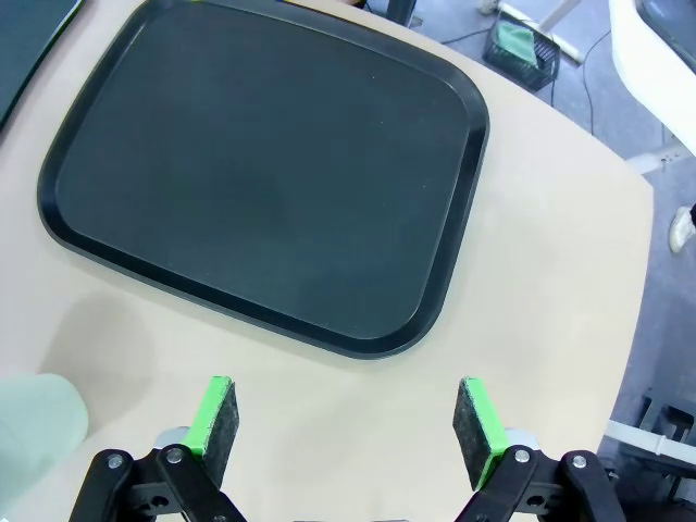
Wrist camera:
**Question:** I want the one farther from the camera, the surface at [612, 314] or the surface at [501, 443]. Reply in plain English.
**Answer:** Measured from the camera, the farther of the surface at [612, 314] and the surface at [501, 443] is the surface at [612, 314].

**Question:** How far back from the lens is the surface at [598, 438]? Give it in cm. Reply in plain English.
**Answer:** The estimated depth of the surface at [598, 438] from the camera is 32.5 cm.

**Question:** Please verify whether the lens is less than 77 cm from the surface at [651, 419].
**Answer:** no

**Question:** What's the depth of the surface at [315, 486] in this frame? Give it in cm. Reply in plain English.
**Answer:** Seen from the camera, the surface at [315, 486] lies at a depth of 27.9 cm.

